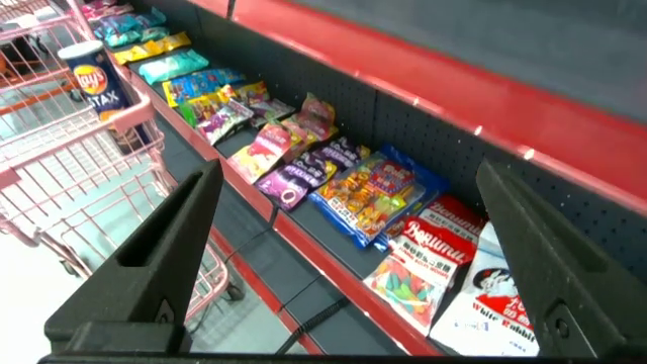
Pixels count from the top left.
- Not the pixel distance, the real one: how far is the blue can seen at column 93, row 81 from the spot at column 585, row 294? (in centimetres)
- Somewhere around 69.1 centimetres.
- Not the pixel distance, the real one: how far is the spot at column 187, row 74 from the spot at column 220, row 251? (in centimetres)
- Somewhere around 61.7 centimetres.
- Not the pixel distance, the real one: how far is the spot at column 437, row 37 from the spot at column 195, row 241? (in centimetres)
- Somewhere around 24.5 centimetres.
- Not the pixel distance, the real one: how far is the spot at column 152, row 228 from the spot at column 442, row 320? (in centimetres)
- Somewhere around 51.4 centimetres.
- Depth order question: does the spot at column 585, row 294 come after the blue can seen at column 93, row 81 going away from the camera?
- No
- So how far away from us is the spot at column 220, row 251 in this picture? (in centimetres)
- It's about 112.6 centimetres away.
